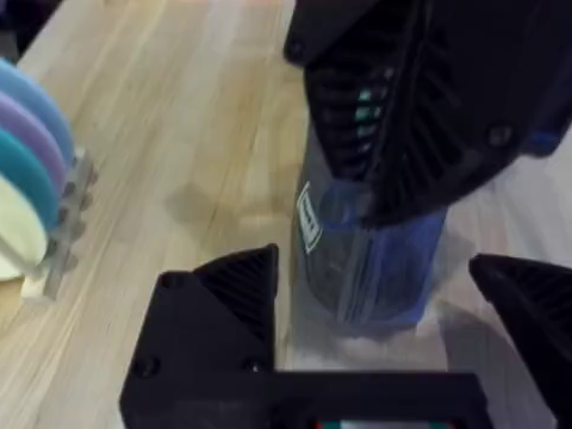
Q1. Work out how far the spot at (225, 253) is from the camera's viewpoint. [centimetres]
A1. Around 29.8 cm.

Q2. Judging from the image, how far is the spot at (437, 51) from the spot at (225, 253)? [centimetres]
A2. Around 20.8 cm.

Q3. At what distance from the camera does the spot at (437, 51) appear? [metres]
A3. Around 0.121 m.

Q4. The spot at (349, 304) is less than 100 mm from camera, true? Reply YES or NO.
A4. NO.

